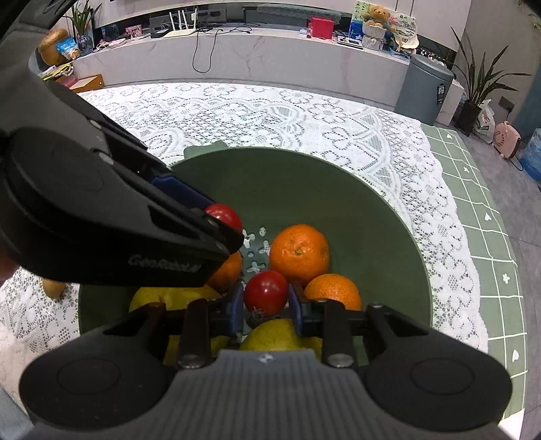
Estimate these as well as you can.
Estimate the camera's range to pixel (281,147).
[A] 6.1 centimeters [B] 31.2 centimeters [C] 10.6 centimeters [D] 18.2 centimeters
B
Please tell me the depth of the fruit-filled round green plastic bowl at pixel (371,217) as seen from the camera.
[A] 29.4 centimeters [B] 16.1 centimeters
B
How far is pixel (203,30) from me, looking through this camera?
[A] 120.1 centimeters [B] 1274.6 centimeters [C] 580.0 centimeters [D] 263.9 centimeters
A
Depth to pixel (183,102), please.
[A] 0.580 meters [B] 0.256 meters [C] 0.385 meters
C
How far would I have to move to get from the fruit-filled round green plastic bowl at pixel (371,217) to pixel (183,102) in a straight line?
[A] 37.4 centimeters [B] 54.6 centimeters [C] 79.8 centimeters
A
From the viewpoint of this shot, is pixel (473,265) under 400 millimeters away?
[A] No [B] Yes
B
